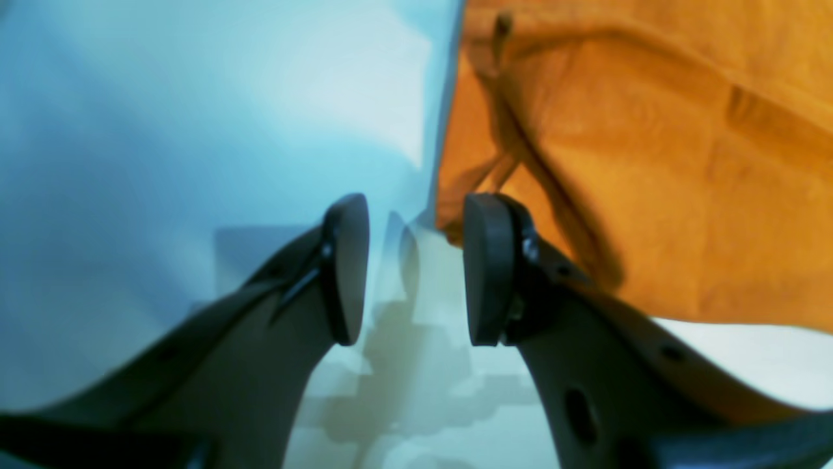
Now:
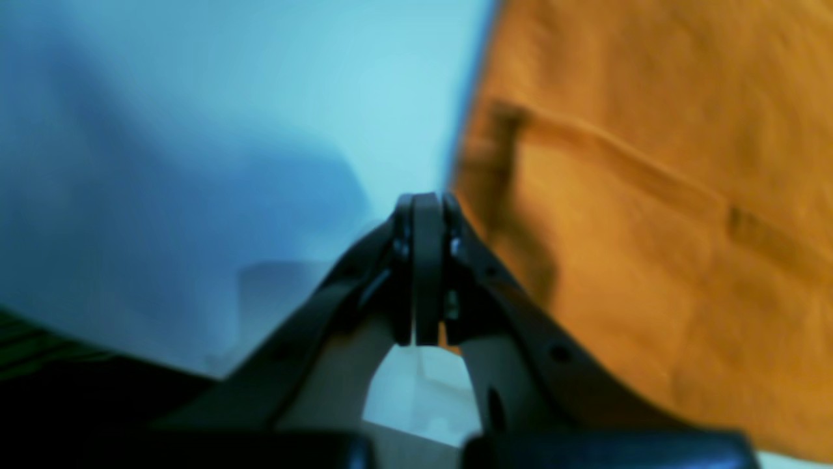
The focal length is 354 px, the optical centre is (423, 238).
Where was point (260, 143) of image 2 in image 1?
out of view
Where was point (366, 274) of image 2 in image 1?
on the gripper
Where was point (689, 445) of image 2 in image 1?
on the gripper
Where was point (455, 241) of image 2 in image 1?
on the gripper
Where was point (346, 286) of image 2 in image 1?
on the gripper
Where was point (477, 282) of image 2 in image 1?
on the gripper
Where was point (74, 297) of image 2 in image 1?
out of view
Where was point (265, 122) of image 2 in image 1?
out of view
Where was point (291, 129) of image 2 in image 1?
out of view
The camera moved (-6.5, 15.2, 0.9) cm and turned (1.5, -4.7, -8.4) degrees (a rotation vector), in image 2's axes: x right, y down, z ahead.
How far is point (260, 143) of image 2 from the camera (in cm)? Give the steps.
Match in image 1: out of view, so can't triangulate
Depth by eye ≈ 15.7 cm
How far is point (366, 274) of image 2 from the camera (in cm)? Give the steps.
Match in image 1: it moves with the camera, so can't triangulate
Depth by eye ≈ 8.5 cm
